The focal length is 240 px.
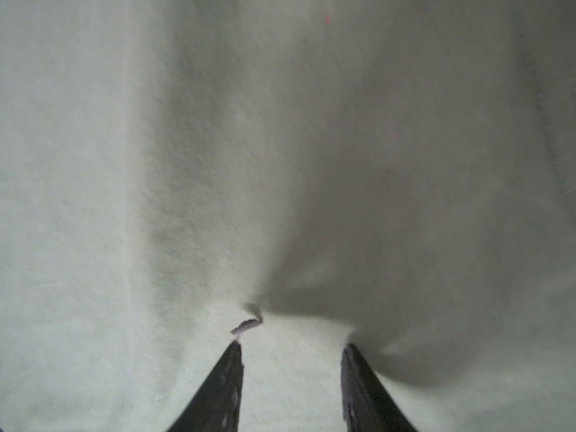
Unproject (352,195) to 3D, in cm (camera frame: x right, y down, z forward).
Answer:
(2.4, -0.7, 8.8)

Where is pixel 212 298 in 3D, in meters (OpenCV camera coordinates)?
(-0.037, 0.038, 0.121)

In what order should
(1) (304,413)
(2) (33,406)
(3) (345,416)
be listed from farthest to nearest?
(2) (33,406), (1) (304,413), (3) (345,416)

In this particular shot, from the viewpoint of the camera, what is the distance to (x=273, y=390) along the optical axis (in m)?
0.129

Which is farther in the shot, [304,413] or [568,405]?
[304,413]

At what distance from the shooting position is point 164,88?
3.71 inches

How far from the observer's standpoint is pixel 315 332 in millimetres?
110

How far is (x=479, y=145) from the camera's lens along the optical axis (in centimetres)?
7.2

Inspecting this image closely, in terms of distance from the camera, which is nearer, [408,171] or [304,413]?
[408,171]

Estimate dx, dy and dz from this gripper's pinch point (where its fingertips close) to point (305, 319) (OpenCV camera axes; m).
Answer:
(0.007, -0.006, 0.016)

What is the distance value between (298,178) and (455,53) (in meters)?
0.058

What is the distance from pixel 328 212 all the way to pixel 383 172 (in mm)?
24

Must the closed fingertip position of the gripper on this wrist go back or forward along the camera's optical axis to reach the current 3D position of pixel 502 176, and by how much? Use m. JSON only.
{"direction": "back", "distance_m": 0.022}

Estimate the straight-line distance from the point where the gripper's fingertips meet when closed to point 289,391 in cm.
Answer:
4.7

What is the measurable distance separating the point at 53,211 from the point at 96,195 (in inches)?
1.36

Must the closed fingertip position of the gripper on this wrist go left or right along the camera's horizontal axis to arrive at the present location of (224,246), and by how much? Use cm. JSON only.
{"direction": "left", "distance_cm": 3.0}

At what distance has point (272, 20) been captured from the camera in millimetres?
78

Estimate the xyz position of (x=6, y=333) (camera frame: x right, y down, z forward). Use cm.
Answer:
(-21.6, 8.4, 19.1)

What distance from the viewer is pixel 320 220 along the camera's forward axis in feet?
0.309

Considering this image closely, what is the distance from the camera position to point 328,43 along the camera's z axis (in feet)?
0.249

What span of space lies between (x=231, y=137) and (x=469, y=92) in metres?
0.079

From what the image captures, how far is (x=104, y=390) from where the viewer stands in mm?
173

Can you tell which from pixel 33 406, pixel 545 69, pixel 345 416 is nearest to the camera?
pixel 545 69

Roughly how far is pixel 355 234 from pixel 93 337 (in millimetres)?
175

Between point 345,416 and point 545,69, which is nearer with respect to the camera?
point 545,69

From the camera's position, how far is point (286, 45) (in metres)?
0.079

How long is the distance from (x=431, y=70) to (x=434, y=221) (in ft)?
0.147
